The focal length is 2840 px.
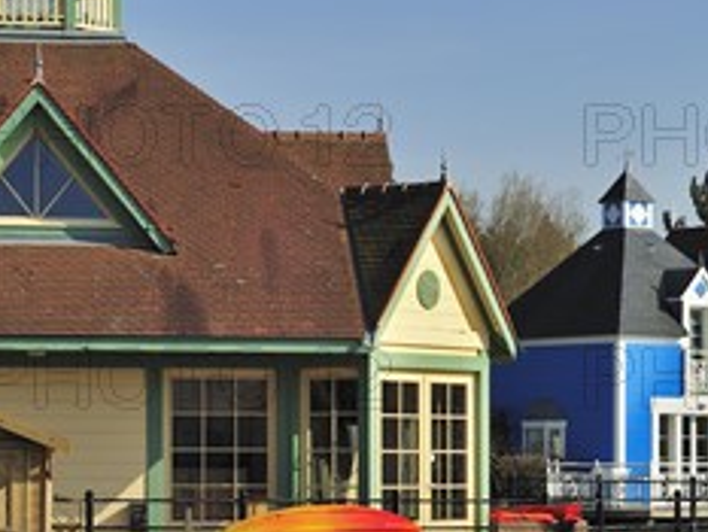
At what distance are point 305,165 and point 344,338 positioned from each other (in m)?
4.81

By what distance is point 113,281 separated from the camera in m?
37.4

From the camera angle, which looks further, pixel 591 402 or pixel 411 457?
pixel 591 402

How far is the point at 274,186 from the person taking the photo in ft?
130

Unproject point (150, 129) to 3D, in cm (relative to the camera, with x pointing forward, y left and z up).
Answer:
(4019, 288, 194)

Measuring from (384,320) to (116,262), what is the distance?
365 centimetres

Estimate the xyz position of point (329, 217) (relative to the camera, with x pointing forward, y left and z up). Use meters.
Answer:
(39.19, 0.34, 0.67)

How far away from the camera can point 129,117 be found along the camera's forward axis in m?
40.2

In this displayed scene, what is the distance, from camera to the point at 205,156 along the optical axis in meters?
40.1

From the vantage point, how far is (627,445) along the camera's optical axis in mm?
65283

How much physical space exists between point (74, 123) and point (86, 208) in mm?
1153

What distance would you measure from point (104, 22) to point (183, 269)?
5403 millimetres

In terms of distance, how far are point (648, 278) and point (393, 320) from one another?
31.2 m

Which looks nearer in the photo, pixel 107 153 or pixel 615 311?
pixel 107 153

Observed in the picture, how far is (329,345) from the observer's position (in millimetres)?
36935

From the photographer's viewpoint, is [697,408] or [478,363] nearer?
[478,363]

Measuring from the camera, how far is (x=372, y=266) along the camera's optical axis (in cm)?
3812

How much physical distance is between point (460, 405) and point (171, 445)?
4332mm

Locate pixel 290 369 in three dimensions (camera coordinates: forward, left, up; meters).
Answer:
(37.61, 0.84, -1.37)

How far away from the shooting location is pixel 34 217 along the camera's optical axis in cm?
3789

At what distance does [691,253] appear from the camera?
3001 inches
